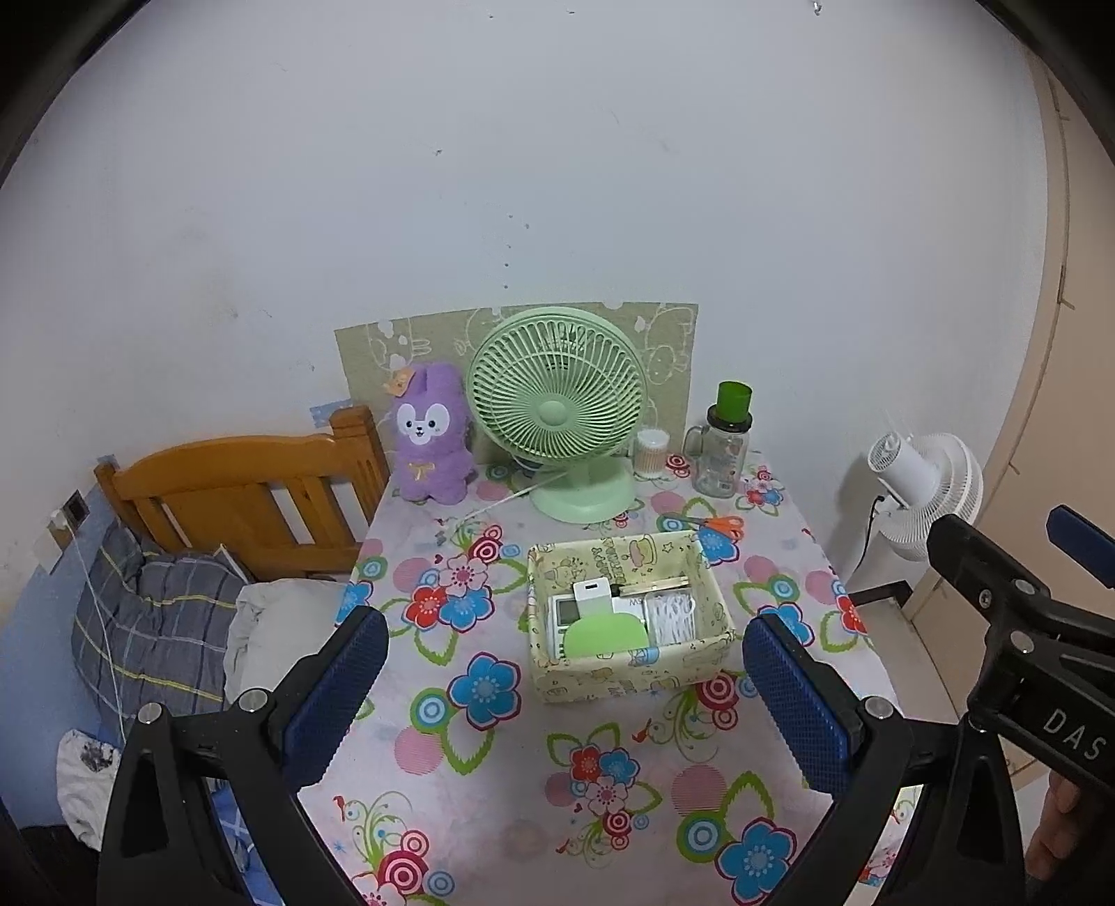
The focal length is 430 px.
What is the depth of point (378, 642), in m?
0.102
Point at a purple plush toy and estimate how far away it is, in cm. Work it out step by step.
Location: (435, 463)
Opposite edges: (432, 363), (435, 500)
Size in pixels = √((435 - 432)² + (500 - 363)²) = 137 px
Real size ≈ 22.4 cm
Distance from the camera = focal length × real size / size in pixels = 430 × 22.4 / 137 = 70.3 cm
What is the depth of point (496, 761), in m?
0.371
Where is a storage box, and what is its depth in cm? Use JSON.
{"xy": [663, 555], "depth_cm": 49.9}
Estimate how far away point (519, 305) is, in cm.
61.9
